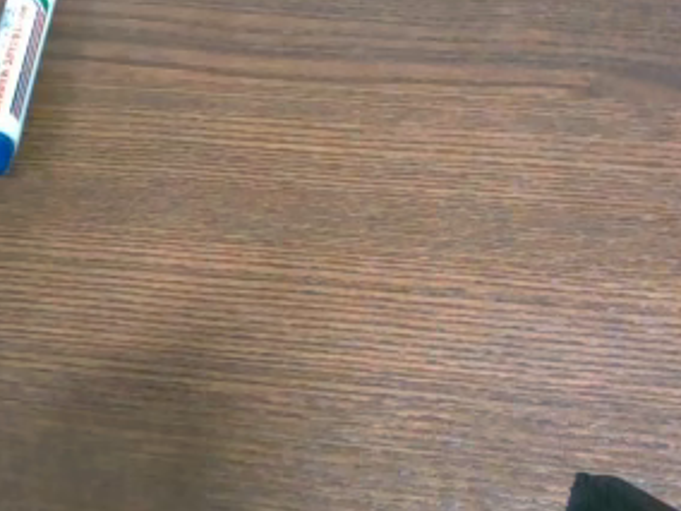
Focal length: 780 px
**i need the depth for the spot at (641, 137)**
about 24.8 cm

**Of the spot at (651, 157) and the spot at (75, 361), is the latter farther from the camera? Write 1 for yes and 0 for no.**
0

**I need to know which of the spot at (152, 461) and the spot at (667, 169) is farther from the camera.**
the spot at (667, 169)

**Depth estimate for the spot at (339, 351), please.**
about 20.3 cm

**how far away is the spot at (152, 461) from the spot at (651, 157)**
about 16.7 cm

